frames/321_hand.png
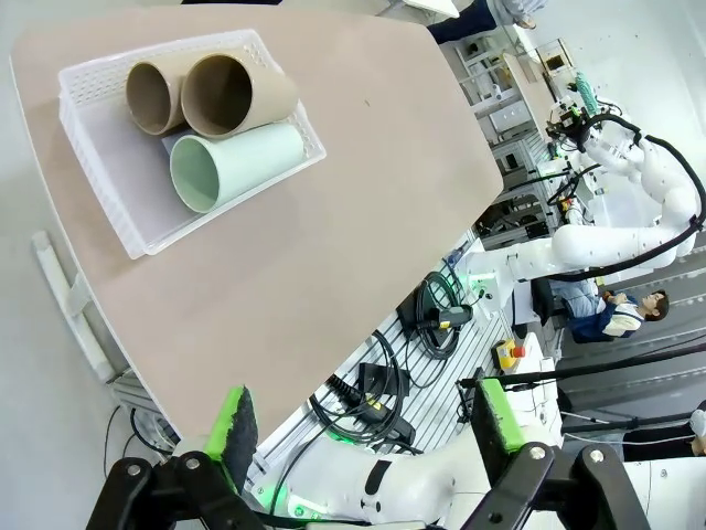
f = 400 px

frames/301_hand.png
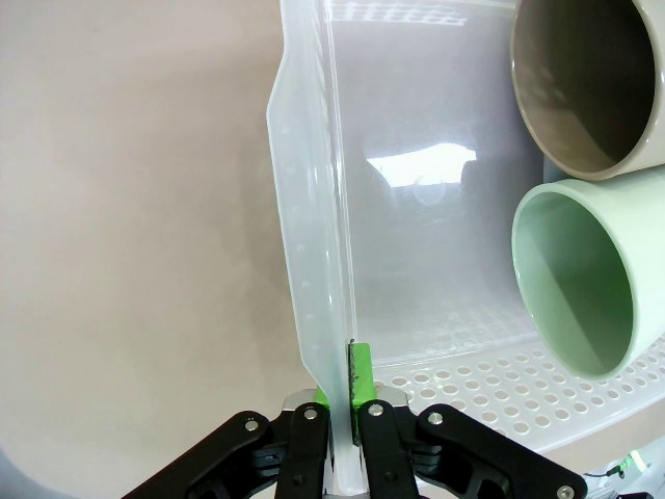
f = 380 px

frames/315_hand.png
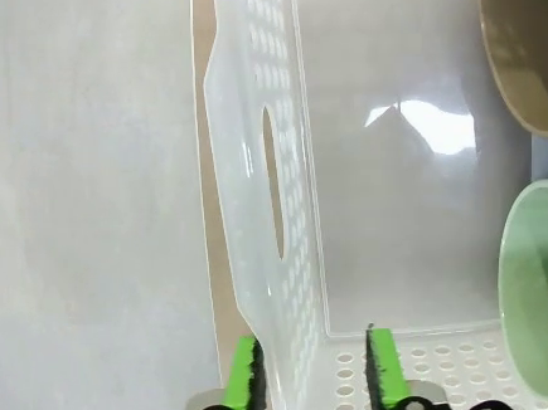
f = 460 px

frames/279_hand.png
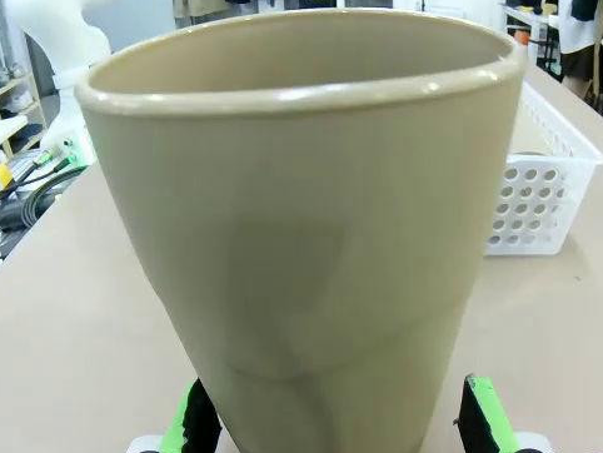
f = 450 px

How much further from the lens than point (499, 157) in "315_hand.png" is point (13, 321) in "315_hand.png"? Something like 0.604 m.
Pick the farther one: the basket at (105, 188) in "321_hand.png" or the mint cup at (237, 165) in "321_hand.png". The farther one is the mint cup.
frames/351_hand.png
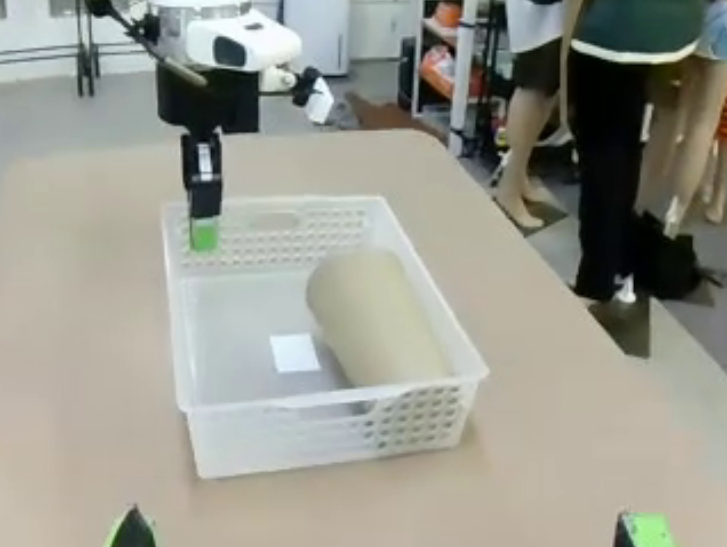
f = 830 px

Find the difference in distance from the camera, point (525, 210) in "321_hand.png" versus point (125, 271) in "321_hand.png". Roughly 2.293 m farther from the camera.
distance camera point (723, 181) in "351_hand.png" It's 2.728 m away.
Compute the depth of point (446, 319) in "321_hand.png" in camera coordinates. It's roughly 0.987 m from the lens.
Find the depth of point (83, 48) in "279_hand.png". I'd say 0.642 m.
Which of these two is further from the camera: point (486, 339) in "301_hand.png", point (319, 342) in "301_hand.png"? Point (486, 339) in "301_hand.png" lies farther out.
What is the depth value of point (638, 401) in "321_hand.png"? The depth is 2.761 m.
